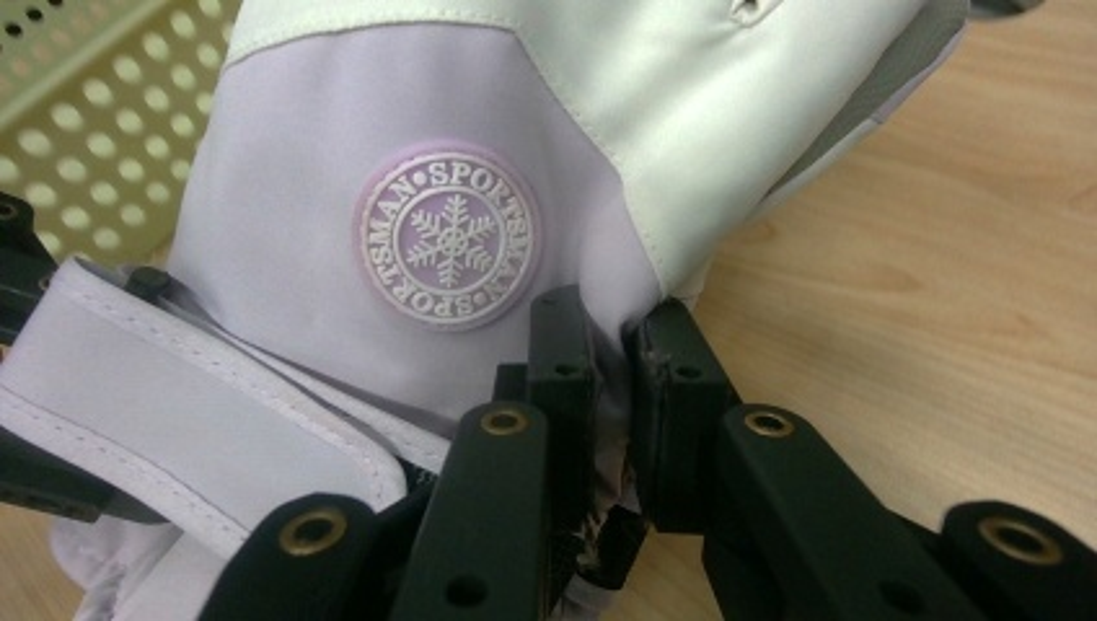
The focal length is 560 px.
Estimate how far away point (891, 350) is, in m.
0.184
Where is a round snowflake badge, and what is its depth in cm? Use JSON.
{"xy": [448, 241], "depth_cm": 9.2}
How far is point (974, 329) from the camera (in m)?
0.181
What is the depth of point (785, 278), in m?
0.203
